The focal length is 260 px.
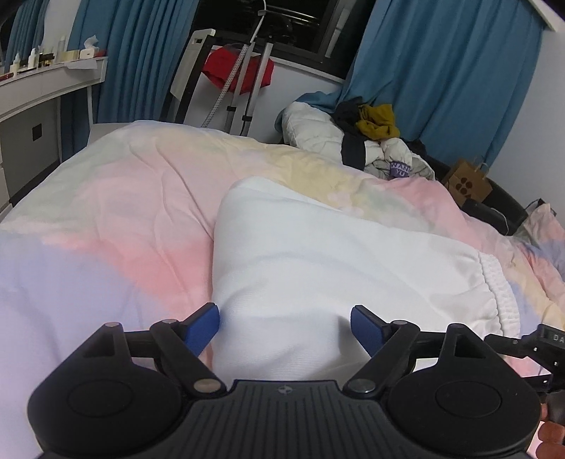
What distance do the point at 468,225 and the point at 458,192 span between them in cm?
119.7

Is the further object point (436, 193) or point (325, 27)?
point (325, 27)

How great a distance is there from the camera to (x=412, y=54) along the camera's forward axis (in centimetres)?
125.3

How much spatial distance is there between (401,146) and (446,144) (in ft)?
2.65

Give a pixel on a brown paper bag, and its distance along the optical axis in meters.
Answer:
(468, 182), 1.535 meters

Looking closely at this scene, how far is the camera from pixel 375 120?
1.27 metres

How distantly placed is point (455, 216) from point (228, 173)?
0.61 meters

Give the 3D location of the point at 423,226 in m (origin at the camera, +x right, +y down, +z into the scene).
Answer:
(0.320, -0.043, 0.560)

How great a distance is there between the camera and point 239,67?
1154 mm

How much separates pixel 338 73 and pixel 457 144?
1.05m

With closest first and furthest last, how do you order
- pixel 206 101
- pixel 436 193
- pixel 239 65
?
pixel 436 193 < pixel 239 65 < pixel 206 101

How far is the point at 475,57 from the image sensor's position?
1.17 meters

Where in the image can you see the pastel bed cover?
(124, 212)

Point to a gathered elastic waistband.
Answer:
(498, 293)

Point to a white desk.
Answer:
[46,85]

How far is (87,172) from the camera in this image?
0.31m

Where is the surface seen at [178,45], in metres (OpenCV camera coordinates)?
(-0.642, -1.181, 1.129)

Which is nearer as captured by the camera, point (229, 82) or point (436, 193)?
point (436, 193)

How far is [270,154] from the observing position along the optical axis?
1.785 ft

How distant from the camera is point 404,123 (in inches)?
61.12

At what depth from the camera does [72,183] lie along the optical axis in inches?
11.37

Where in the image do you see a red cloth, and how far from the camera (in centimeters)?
[222, 66], 118.0 centimeters
